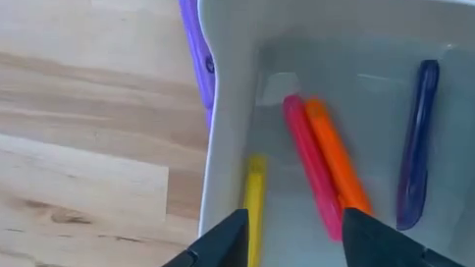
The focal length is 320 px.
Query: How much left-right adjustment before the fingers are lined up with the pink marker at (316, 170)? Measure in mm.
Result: Right by 17 mm.
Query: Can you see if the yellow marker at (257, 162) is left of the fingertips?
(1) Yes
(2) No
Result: 1
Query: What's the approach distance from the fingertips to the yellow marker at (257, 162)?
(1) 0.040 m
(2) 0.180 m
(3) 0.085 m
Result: 3
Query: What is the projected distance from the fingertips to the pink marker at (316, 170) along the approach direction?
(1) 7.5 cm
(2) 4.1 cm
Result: 1
